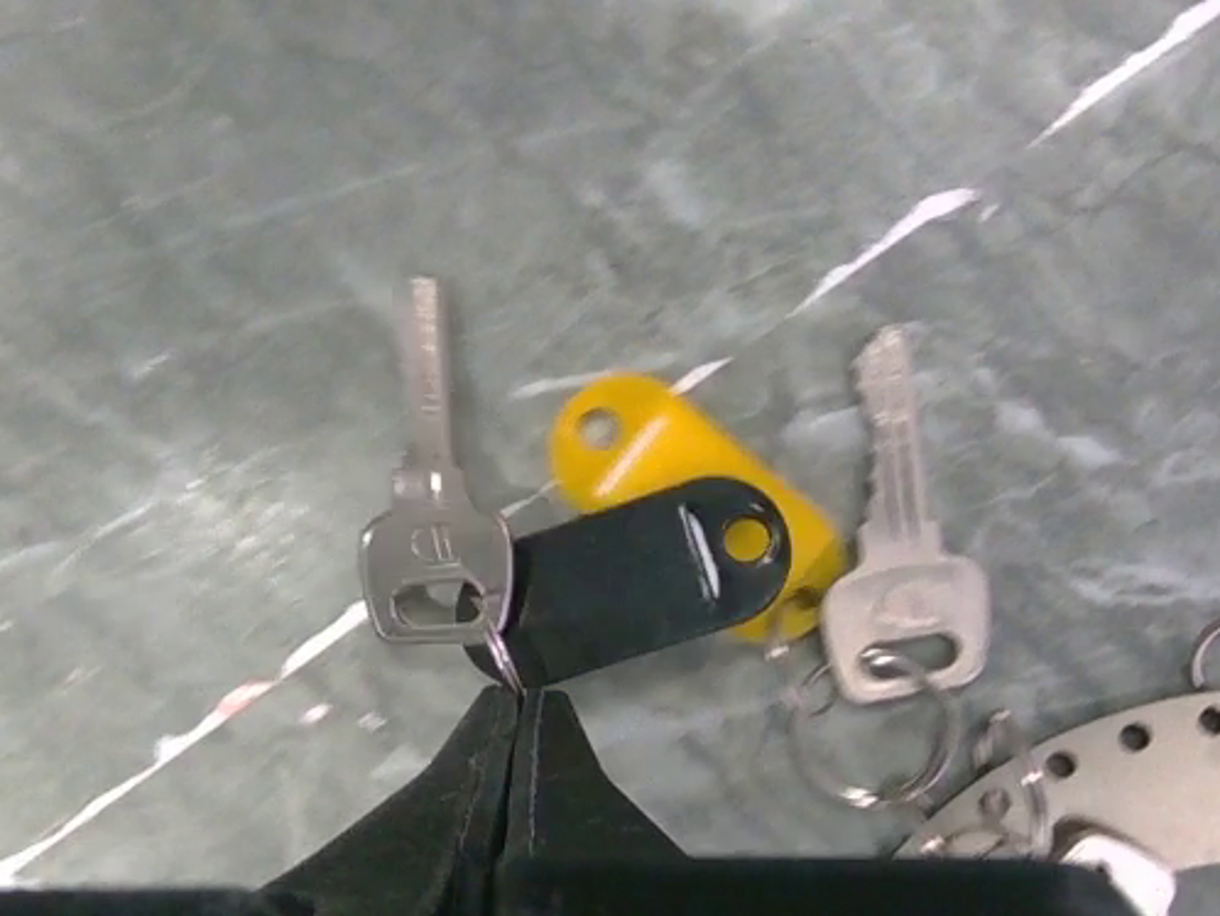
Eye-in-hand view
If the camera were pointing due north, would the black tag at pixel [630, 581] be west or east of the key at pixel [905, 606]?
west

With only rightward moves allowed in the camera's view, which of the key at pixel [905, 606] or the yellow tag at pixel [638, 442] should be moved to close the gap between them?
the yellow tag

